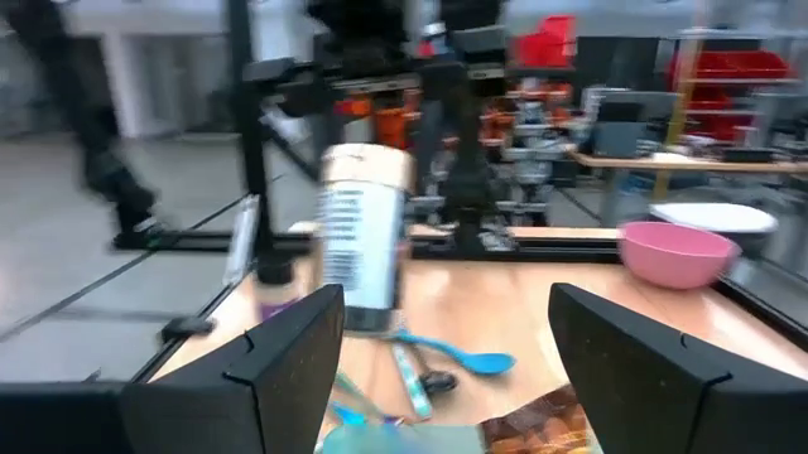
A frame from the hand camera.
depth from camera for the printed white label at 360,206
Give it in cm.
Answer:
21.7 cm.
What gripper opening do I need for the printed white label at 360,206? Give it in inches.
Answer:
1.5 in.
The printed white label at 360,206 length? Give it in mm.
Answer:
65 mm.
